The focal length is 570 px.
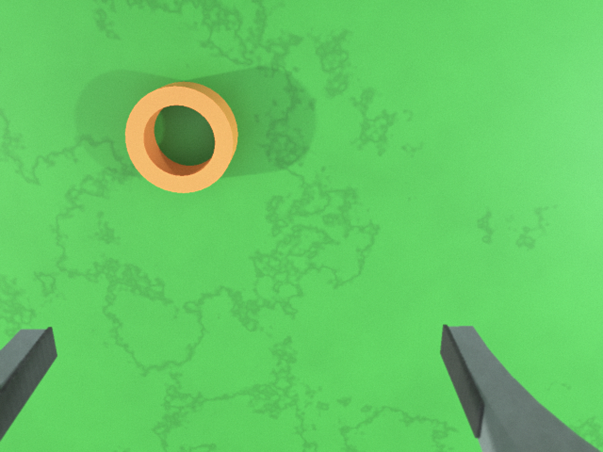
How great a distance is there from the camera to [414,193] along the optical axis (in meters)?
0.28

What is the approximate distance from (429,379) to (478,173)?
120 millimetres

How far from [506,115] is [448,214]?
2.14 inches

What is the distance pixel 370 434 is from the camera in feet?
1.09

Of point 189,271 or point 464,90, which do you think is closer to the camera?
point 464,90

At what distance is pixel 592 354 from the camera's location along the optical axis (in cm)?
31.3

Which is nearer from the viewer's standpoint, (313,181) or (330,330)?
(313,181)

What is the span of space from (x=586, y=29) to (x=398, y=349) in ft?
0.60

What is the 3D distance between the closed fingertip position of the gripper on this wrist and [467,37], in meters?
0.20

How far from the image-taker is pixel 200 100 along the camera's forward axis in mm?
248

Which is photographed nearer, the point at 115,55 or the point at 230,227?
the point at 115,55

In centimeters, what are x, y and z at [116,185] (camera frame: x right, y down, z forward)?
(-9.1, -2.0, 28.1)

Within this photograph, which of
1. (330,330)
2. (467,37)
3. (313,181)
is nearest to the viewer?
(467,37)

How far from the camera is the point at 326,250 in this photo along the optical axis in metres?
0.29

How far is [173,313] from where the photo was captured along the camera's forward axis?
305 millimetres

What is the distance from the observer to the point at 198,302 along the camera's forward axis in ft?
0.99

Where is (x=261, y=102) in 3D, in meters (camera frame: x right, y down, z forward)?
(-0.019, -0.058, 0.267)

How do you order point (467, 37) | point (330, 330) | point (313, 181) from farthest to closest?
point (330, 330)
point (313, 181)
point (467, 37)

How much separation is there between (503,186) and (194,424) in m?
0.22

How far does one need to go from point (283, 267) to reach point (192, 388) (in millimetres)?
91

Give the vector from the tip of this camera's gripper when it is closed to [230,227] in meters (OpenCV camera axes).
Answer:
(-0.025, -0.023, 0.169)

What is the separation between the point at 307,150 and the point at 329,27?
0.06 meters

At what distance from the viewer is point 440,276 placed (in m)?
0.30

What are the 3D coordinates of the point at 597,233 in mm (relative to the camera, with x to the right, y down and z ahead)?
(150, 4, 288)

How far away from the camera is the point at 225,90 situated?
26.5 centimetres

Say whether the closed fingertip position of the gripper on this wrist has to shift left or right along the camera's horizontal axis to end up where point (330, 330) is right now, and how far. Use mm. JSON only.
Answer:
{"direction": "right", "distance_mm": 27}
